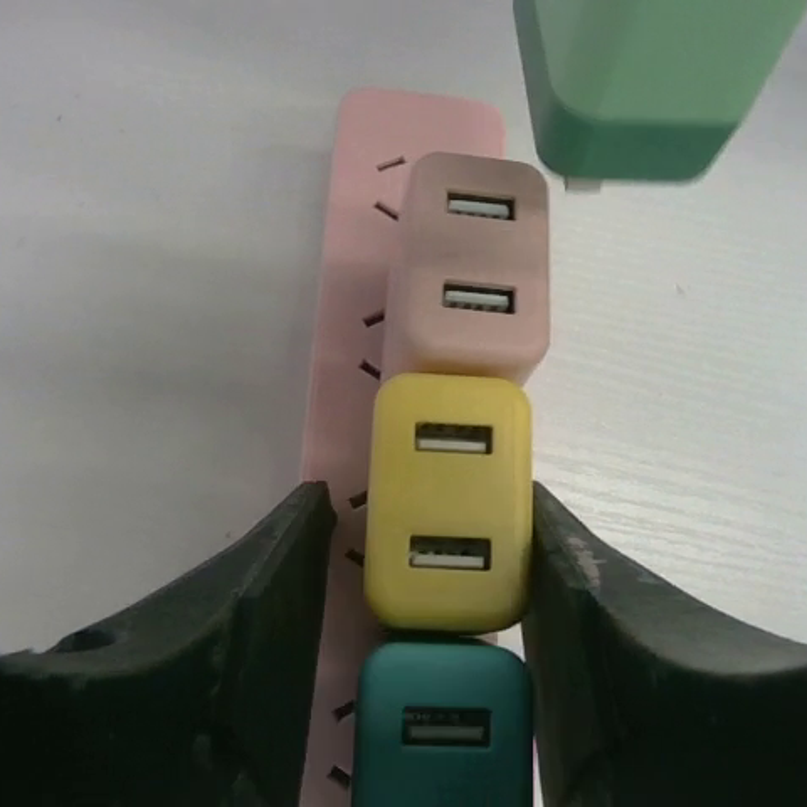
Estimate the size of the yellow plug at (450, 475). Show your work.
True size ~ 3.9 cm
Opposite edges: (445, 628), (454, 376)
Size in pixels = sqrt((454 - 445)**2 + (628 - 376)**2) = 252 px
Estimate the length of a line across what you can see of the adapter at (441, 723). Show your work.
True size ~ 2.5 cm
Opposite edges: (357, 723), (532, 723)
Size in pixels = 532 - 357 = 175 px
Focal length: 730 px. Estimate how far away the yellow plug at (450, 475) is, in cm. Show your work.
Depth = focal length * true size / size in pixels = 730 * 3.9 / 252 = 11.3 cm
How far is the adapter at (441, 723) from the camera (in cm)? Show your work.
Depth = focal length * true size / size in pixels = 730 * 2.5 / 175 = 10.4 cm
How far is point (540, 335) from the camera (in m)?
0.12
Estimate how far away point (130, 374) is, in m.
0.19
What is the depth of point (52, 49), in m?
0.21
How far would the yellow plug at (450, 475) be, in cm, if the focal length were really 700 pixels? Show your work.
Depth = focal length * true size / size in pixels = 700 * 3.9 / 252 = 10.8 cm
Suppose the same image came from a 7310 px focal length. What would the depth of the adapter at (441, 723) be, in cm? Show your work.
Depth = focal length * true size / size in pixels = 7310 * 2.5 / 175 = 104.4 cm
